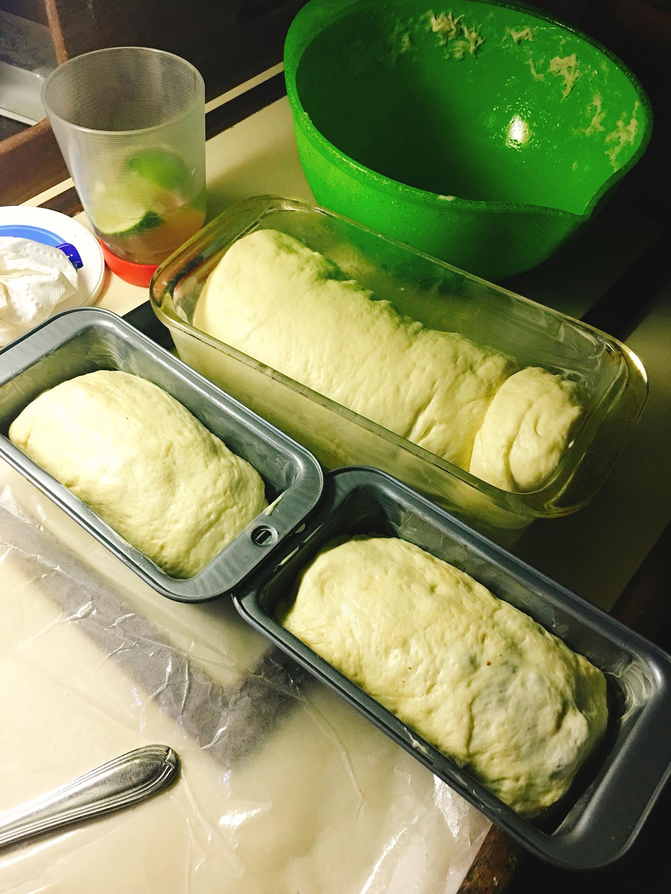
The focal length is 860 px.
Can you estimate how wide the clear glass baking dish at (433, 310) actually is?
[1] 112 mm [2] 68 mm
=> [1]
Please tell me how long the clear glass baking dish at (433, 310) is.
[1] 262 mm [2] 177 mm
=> [1]
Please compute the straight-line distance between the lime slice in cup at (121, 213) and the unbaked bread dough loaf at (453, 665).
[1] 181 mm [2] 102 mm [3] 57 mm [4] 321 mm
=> [4]
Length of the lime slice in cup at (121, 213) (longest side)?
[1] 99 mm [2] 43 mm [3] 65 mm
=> [2]
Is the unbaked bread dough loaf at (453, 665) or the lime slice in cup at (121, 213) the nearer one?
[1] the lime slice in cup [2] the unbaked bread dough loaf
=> [2]
